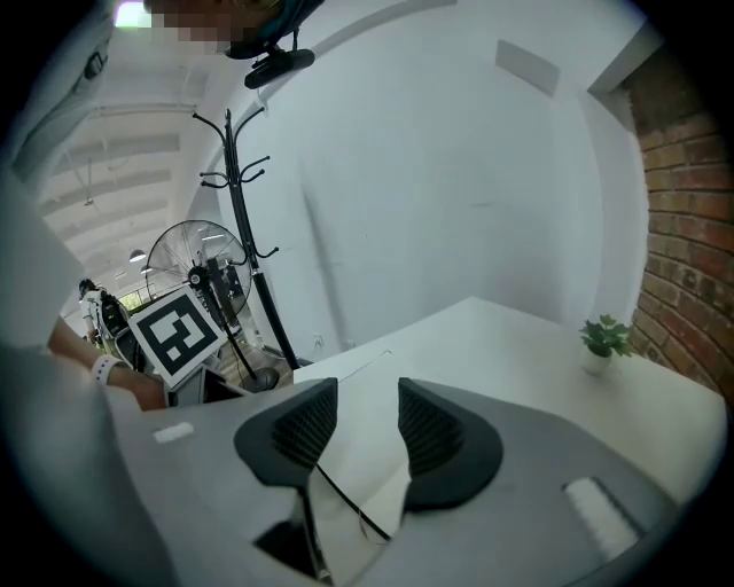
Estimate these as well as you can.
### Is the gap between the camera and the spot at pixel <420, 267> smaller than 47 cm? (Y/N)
N

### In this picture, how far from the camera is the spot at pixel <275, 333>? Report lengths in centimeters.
Approx. 75.5 cm

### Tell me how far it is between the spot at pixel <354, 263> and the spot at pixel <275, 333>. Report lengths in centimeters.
Approx. 51.2 cm

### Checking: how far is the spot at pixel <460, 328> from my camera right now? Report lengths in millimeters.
Approx. 400 mm

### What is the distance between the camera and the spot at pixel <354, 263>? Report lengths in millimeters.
Approx. 844 mm

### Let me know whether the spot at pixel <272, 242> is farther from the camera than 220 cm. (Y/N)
N

